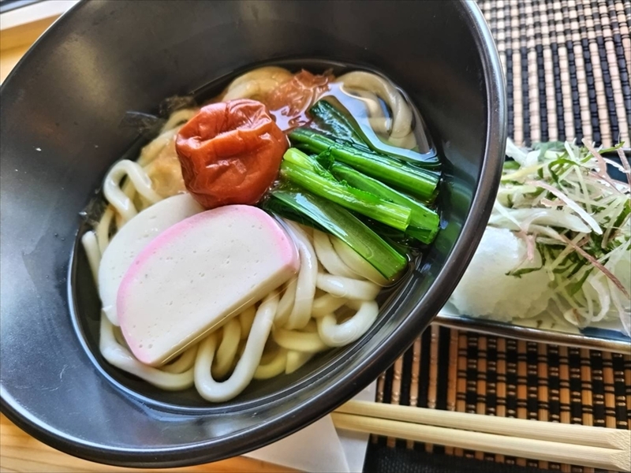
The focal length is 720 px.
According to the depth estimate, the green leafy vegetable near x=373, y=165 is 21.6 centimeters from the camera.
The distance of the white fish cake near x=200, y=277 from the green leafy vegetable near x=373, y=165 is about 6.1 centimeters.
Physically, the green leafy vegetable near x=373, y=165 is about 4.7 centimeters in length.
